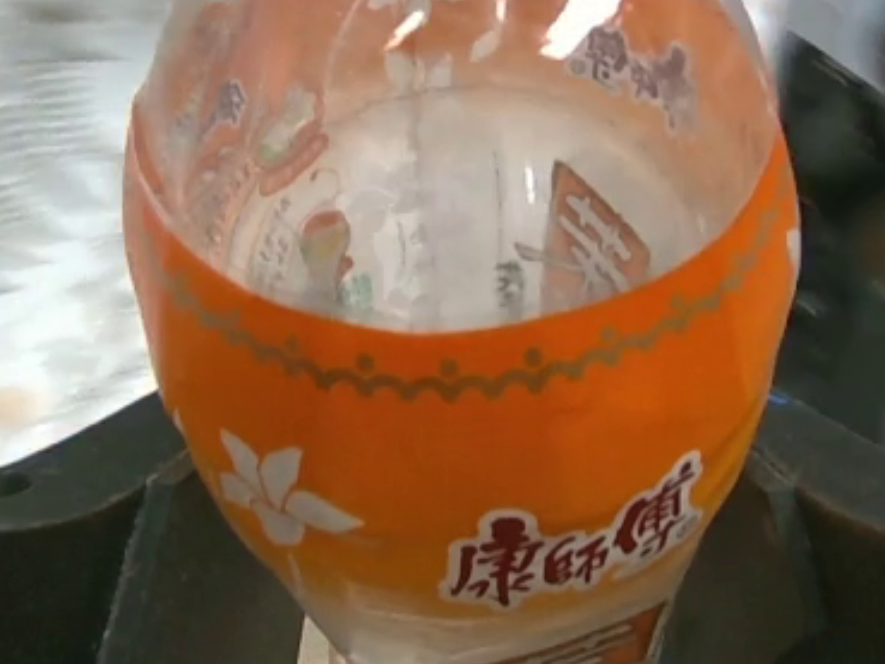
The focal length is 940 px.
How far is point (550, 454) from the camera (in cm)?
6.4
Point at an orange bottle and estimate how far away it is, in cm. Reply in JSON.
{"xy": [464, 200], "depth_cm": 6.4}
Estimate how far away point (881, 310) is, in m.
0.537
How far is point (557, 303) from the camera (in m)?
0.063
